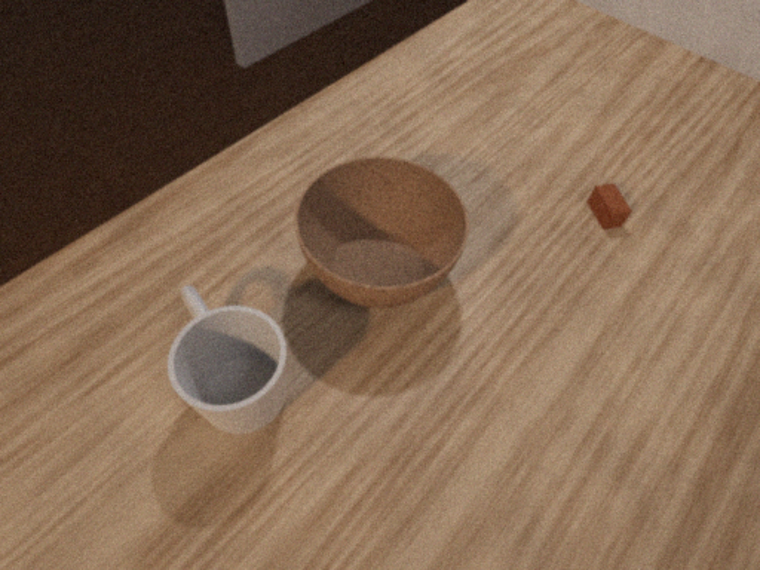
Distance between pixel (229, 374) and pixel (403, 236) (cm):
18.4
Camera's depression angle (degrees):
56
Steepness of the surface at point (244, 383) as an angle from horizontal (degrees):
0
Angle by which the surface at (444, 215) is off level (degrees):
73
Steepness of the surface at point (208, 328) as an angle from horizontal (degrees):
85
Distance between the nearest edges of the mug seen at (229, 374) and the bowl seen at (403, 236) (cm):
4.8
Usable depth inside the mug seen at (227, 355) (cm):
5.8
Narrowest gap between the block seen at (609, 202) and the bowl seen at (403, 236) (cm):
15.1
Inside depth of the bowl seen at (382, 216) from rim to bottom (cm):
6.2
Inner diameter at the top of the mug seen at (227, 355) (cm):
6.4
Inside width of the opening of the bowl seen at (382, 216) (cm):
12.3
